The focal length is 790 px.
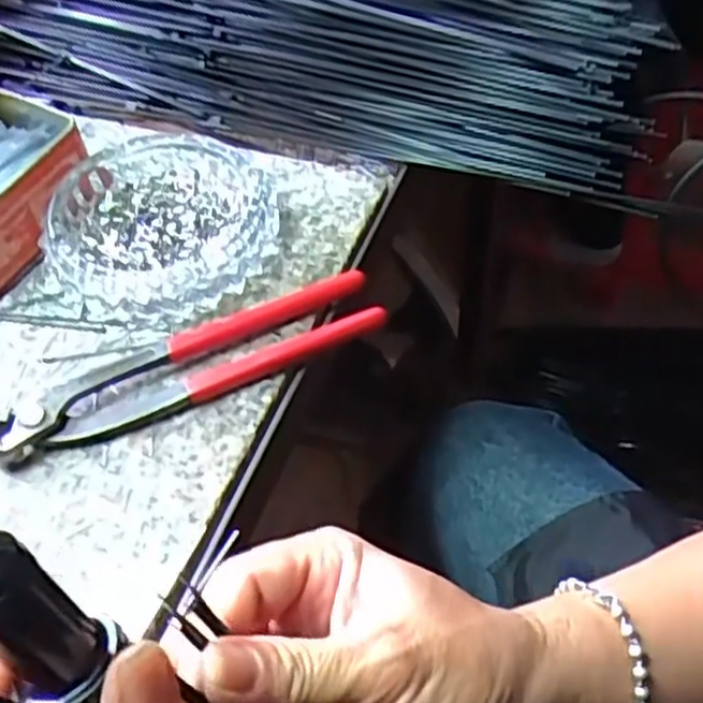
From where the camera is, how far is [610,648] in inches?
10.13

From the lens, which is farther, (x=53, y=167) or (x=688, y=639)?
(x=53, y=167)

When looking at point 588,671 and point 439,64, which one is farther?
point 439,64

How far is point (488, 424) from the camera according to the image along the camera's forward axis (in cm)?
53.0

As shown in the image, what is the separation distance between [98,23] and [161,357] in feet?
1.147

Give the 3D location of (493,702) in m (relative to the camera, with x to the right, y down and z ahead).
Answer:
(0.041, 0.101, 0.224)

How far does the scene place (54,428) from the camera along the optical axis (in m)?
0.370

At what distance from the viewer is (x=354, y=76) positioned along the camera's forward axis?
21.75 inches

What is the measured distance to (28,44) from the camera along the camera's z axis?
61.4cm

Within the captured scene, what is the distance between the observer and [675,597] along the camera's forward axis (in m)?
0.275

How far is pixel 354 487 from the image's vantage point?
1.270 metres

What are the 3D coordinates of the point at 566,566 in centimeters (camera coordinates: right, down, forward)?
(13.0, 13.0, 47.3)

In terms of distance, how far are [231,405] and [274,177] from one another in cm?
17.4

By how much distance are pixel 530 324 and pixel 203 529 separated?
44.00 inches

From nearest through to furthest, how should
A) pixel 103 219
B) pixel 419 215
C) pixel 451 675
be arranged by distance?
1. pixel 451 675
2. pixel 103 219
3. pixel 419 215

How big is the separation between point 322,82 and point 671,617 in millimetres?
419

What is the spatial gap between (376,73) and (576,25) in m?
0.147

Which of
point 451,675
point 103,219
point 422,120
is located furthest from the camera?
point 422,120

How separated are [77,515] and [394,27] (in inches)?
15.83

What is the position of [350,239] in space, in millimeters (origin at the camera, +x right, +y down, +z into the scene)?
(-1, -64, 454)

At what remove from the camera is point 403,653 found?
0.215 m

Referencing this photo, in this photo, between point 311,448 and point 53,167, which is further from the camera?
point 311,448

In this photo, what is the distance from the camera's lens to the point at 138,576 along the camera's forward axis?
0.336 metres
